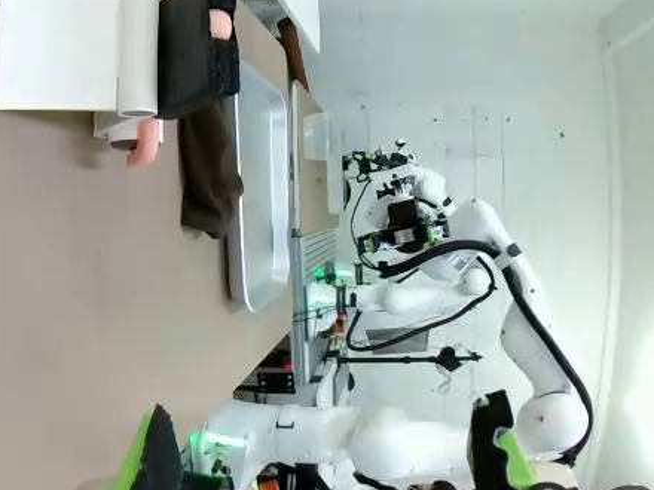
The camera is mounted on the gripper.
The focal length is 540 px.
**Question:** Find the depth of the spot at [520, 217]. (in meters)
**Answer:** About 3.59 meters.

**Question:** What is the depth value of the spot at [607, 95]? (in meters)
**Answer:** Looks like 3.43 meters.

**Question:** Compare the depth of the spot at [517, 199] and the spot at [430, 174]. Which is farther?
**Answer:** The spot at [517, 199] is further away.

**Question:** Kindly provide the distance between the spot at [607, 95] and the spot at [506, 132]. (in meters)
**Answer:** Close to 0.84 meters.

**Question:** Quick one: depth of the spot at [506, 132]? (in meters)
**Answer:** 3.59 meters from the camera.

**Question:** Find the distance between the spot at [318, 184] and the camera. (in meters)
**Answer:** That's 2.41 meters.

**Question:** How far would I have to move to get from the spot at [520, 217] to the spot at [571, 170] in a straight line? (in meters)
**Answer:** About 0.50 meters.

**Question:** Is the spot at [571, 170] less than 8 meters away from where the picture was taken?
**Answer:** yes

